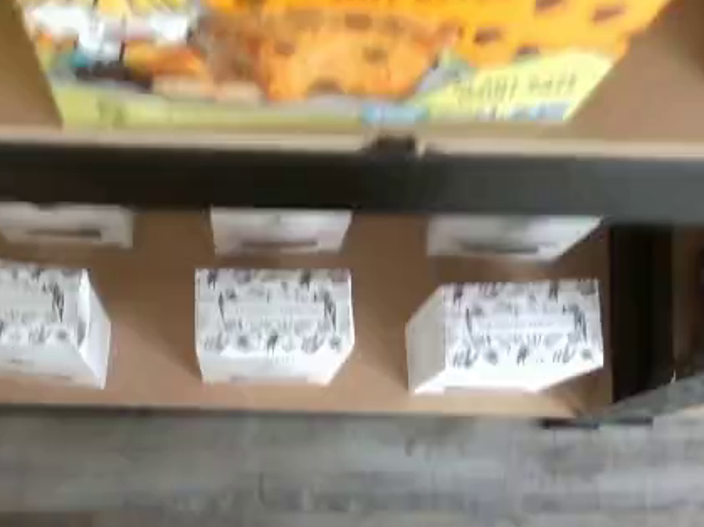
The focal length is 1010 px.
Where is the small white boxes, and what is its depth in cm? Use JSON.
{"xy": [273, 326], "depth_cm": 77.9}
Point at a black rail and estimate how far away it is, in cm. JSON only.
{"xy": [227, 175], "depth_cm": 33.8}
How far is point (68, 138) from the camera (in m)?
0.316
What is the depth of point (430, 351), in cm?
84.0
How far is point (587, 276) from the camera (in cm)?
98.8
